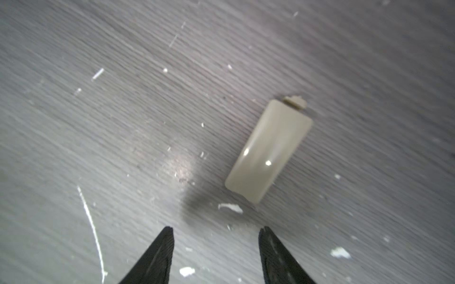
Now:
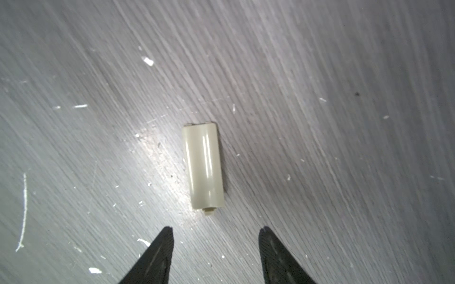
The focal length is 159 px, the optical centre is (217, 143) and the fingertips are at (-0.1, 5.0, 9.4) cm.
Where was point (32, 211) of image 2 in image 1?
[100, 227]
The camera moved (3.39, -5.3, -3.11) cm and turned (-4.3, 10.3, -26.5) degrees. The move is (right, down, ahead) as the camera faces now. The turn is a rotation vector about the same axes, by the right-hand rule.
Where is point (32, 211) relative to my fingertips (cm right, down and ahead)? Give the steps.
In image 1: (100, 227)
Lens distortion: small
Without the rotation = (100, 227) rotated by (4.3, -10.3, 26.5) degrees = (24, 150)
Parallax in y = 150 - 211 = -61 px
Pixels from centre = 150 - 143 = 7 px
Depth = (focal length * move down - pixels from centre * move ahead) / parallax = (159 * (-5.3) - 7 * (-3.11)) / (-61) = (-842.7 - (-21.77)) / (-61) = -820.93 / (-61) = 13.5 cm
Right of the camera ~ -15.7 cm
Down from the camera ~ 5.4 cm
From the fingertips = (right, down, depth) - fingertips = (-15.7, 5.4, 13.5) - (-0.1, 5.0, 9.4) = (-15.6, 0.4, 4.1) cm
Between the fingers? no
